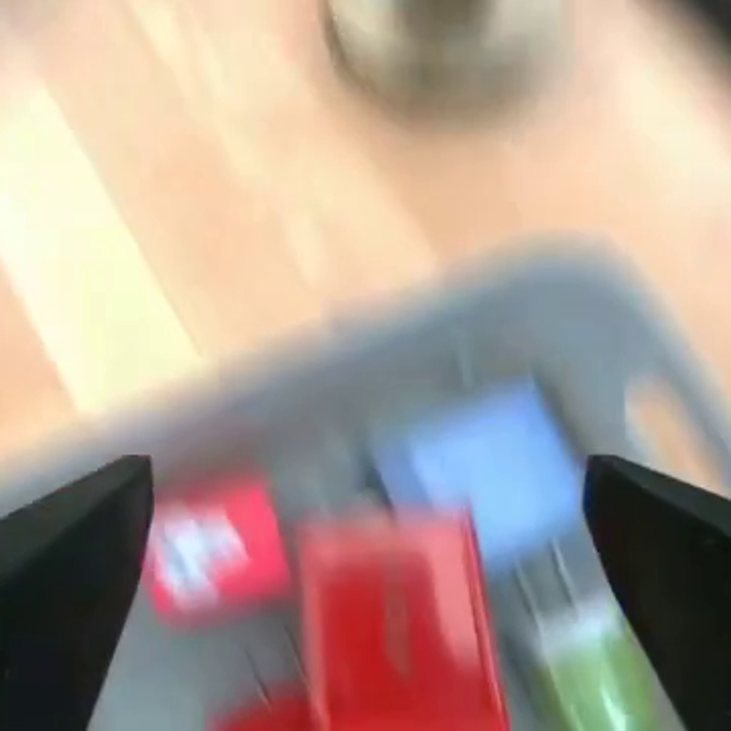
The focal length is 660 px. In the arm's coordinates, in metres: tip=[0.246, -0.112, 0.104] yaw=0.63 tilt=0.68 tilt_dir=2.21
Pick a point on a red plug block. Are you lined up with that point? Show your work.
Red plug block: at (396, 620)
Where the gripper would land if lowered vertically: (339, 531)
Gap right in the image ≈ 0.012 m
Gap up in the image ≈ -0.025 m
Image right, in the arm's axes = (cos(yaw), sin(yaw)) = (cos(0.63), sin(0.63)) = (0.808, 0.589)
Image up, in the arm's axes = (-sin(yaw), cos(yaw)) = (-0.589, 0.808)
Move = gap right × image right + gap up × image up = 0.012 × (0.808, 0.589) + (-0.025) × (-0.589, 0.808) = (0.024, -0.013) m
Goal = tip + move = (0.246, -0.112) + (0.024, -0.013) = (0.270, -0.125) m
Length of the move = √(0.024² + (-0.013)²) = 0.027 m
Lined up (within 0.02 m)? 0.027 ≥ 0.02, so no
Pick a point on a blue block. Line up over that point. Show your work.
Blue block: at (484, 459)
Where the gripper would land if lowered vertically: (339, 531)
Gap right in the image ≈ 0.040 m
Gap up in the image ≈ 0.018 m
Image right, in the arm's axes = (cos(yaw), sin(yaw)) = (cos(0.63), sin(0.63)) = (0.808, 0.589)
Image up, in the arm's axes = (-sin(yaw), cos(yaw)) = (-0.589, 0.808)
Move = gap right × image right + gap up × image up = 0.040 × (0.808, 0.589) + 0.018 × (-0.589, 0.808) = (0.022, 0.038) m
Goal = tip + move = (0.246, -0.112) + (0.022, 0.038) = (0.268, -0.074) m
Length of the move = √(0.022² + 0.038²) = 0.044 m
Lined up before moving (within 0.02 m)? 0.044 ≥ 0.02, so no
